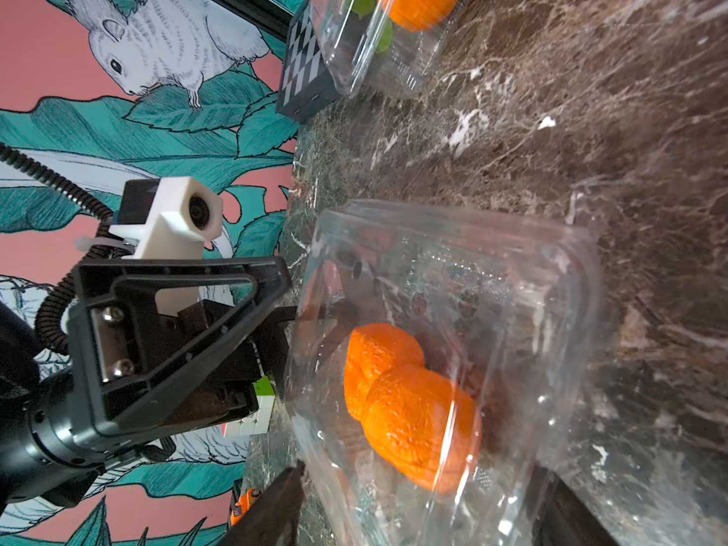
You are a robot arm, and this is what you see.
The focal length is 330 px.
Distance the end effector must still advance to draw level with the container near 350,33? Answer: ~19.3 centimetres
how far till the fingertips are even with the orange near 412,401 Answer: ~4.7 centimetres
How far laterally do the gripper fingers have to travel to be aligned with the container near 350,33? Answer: 4.2 centimetres left
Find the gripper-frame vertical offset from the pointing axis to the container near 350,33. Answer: 13.3 centimetres up
